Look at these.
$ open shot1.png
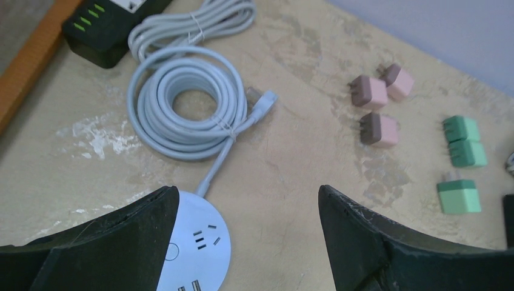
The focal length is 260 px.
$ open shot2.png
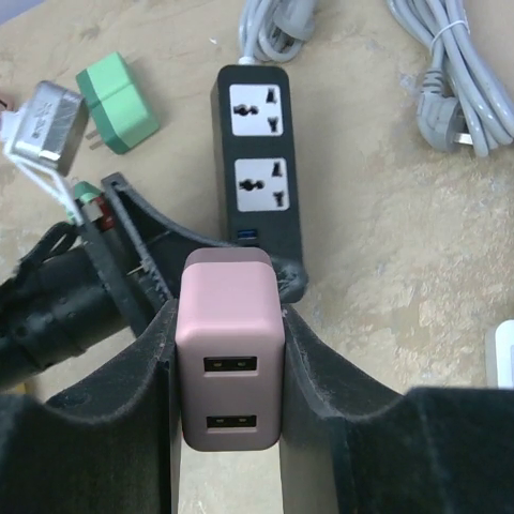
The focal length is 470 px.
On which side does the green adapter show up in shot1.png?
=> Right
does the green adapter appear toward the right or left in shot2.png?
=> Left
